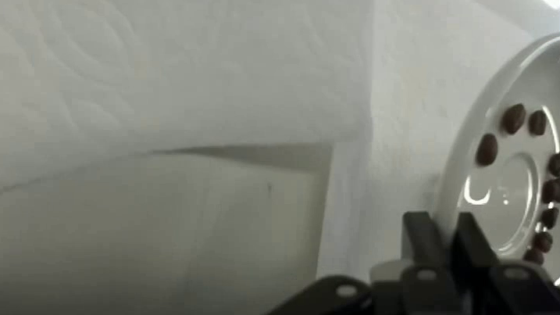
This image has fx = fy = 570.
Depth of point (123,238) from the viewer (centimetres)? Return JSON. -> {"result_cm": 18.9}
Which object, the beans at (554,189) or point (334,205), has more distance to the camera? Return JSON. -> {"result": "point (334,205)"}
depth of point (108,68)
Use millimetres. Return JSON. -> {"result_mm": 166}
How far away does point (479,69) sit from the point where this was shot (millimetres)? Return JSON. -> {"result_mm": 348}
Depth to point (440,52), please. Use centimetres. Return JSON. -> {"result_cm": 30.5}
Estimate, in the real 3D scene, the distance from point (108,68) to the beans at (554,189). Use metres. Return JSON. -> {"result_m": 0.160}
